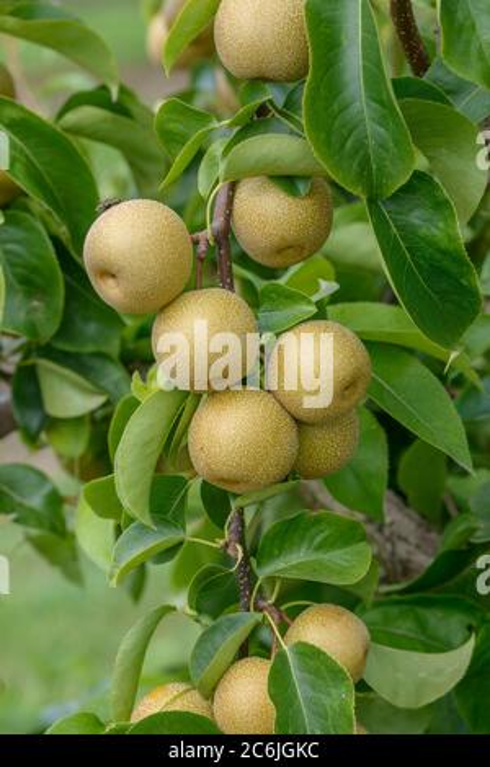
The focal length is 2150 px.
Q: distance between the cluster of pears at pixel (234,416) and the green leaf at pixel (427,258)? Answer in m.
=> 0.16 m.
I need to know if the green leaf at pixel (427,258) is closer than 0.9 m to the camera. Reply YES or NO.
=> NO.
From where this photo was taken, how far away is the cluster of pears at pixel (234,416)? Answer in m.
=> 1.35 m.
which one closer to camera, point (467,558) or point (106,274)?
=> Point (106,274).
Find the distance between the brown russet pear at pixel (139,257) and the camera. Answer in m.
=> 1.34 m.
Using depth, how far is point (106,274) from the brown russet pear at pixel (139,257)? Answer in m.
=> 0.04 m.
